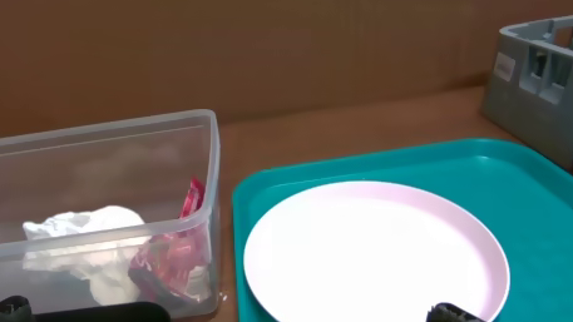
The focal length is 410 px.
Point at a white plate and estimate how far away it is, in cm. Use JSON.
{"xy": [374, 266], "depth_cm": 31.6}
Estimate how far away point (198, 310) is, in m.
0.300
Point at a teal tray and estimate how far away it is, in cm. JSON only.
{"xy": [538, 193], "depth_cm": 36.4}
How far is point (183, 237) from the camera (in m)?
0.259
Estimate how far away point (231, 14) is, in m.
0.542
